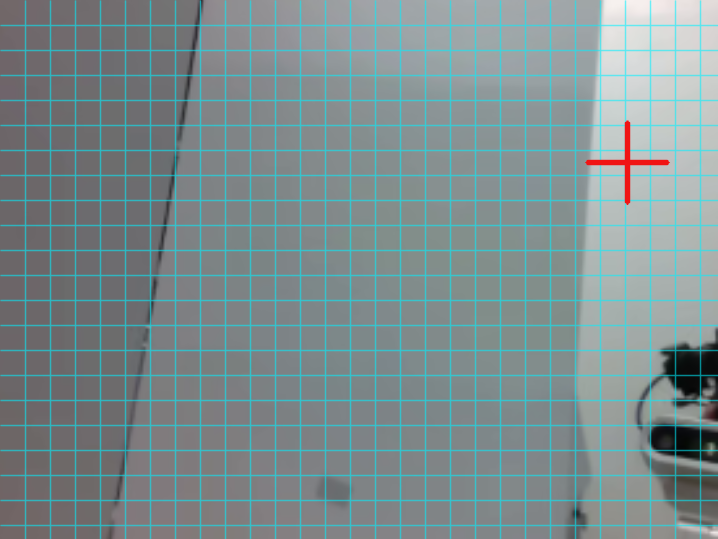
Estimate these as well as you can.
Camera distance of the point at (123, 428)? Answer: About 84.5 cm.
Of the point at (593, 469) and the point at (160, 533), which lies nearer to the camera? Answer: The point at (160, 533).
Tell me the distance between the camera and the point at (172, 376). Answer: About 86.2 cm.
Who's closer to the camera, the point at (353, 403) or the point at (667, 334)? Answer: The point at (353, 403).
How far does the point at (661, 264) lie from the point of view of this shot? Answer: About 288.6 cm.
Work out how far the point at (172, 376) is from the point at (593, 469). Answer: About 212.1 cm.
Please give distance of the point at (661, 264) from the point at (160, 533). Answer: About 236.0 cm.
